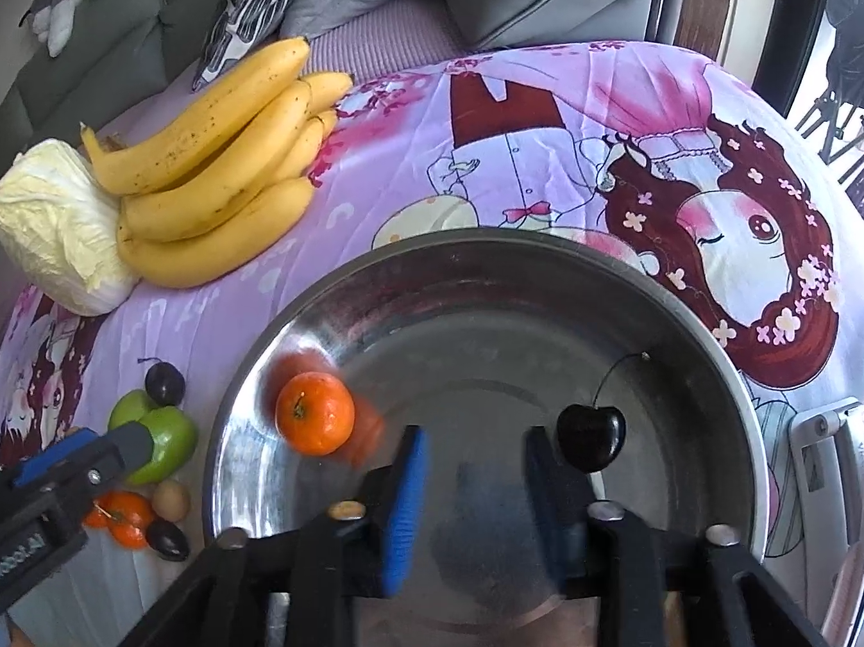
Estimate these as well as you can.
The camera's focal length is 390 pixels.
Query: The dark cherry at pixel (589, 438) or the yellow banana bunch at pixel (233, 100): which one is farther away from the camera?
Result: That would be the yellow banana bunch.
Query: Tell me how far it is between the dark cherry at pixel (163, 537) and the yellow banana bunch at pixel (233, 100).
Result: Approximately 25.7 cm.
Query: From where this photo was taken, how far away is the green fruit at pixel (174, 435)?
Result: Looks like 16.7 cm.
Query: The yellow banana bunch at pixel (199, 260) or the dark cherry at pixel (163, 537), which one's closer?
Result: The closer one is the dark cherry.
